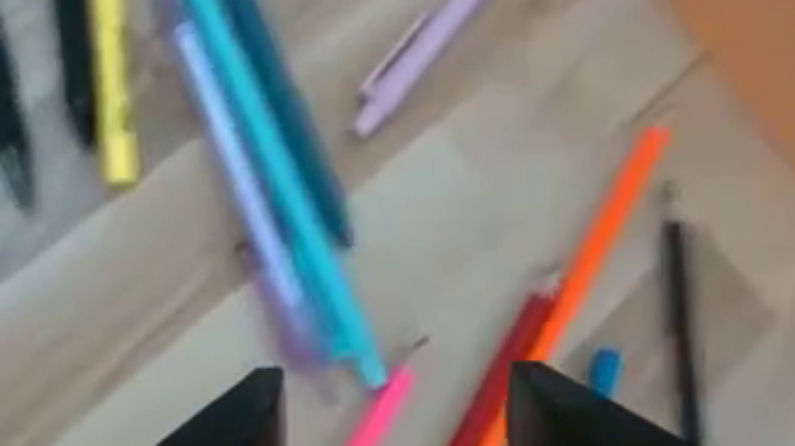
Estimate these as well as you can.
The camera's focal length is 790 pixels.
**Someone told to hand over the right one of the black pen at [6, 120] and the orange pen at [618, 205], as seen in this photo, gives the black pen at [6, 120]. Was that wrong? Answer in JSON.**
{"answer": "yes"}

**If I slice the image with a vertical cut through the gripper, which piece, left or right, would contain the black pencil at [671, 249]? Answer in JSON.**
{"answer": "right"}

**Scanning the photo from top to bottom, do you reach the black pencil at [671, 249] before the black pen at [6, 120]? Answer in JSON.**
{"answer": "no"}

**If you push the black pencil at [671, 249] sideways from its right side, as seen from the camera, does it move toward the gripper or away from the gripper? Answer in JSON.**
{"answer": "toward the gripper"}

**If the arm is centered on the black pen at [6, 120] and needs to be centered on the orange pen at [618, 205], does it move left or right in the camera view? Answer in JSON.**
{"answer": "right"}

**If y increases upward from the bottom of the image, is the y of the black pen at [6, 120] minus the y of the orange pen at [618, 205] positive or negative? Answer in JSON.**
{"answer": "positive"}

